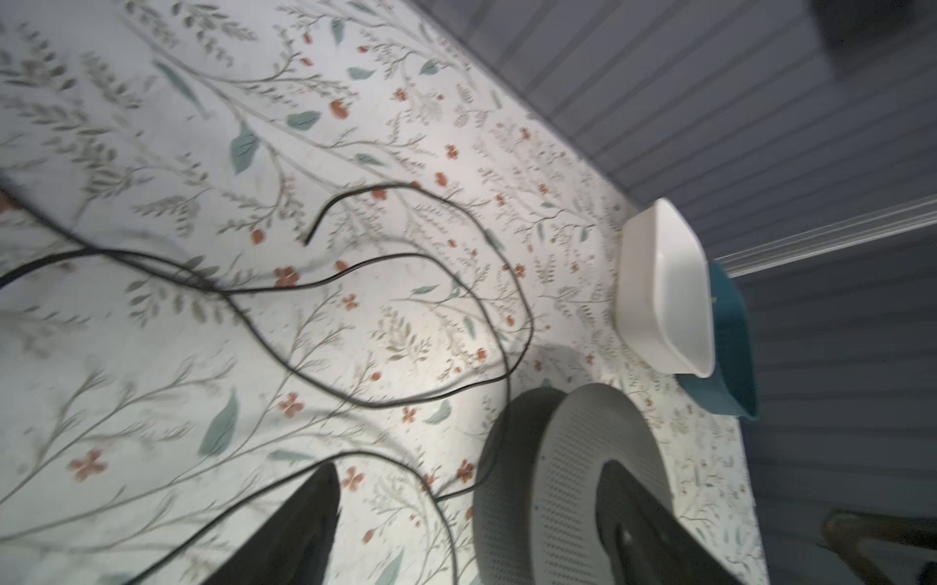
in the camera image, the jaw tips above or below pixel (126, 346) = below
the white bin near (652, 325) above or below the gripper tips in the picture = above
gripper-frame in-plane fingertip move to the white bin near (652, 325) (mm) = 234 right; 132 down
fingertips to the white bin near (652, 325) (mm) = 394
